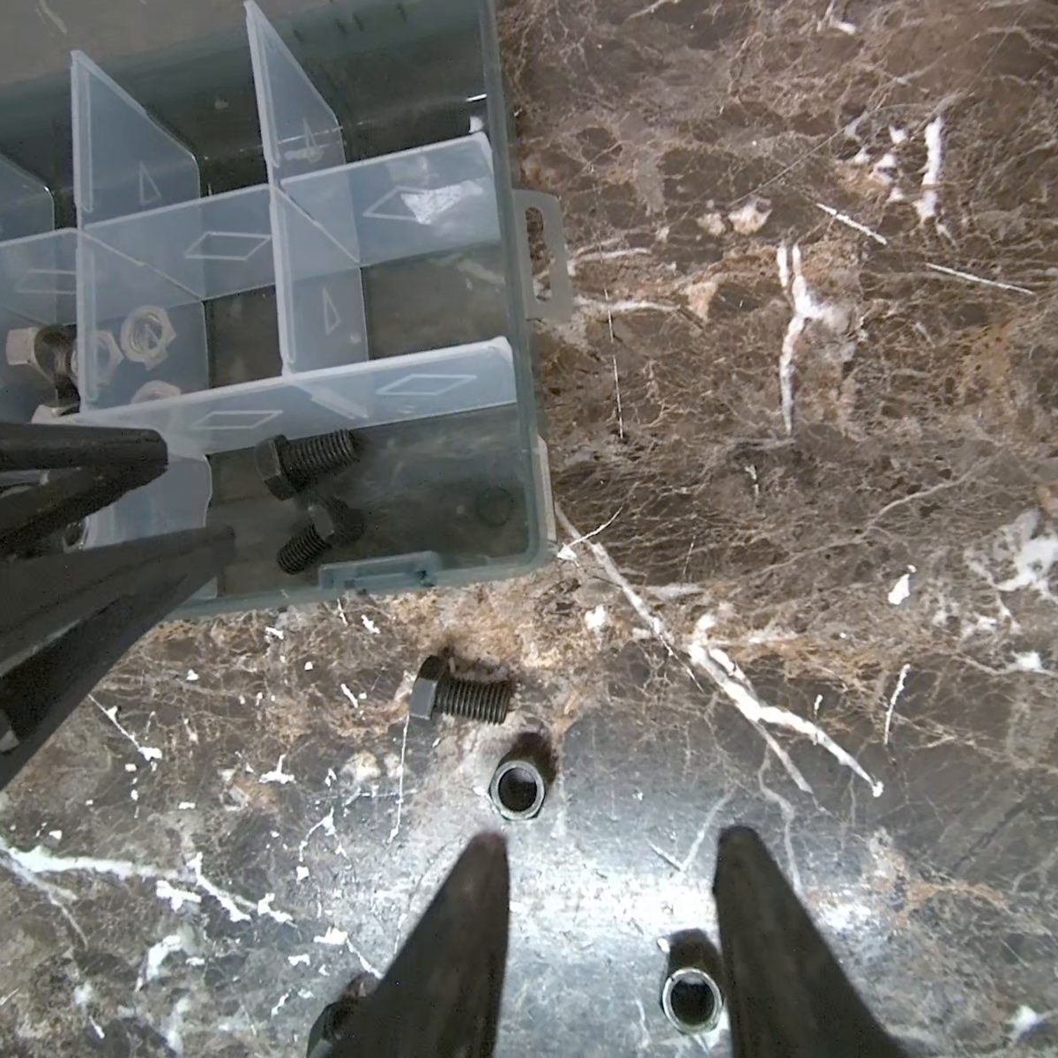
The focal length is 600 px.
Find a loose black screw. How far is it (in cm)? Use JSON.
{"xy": [462, 700], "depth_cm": 22.0}
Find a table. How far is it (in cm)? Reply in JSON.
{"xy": [1052, 457], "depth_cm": 21.7}
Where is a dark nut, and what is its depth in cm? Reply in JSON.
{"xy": [690, 998], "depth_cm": 20.7}
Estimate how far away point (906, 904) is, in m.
0.209
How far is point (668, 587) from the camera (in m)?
0.228
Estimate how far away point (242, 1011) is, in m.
0.232
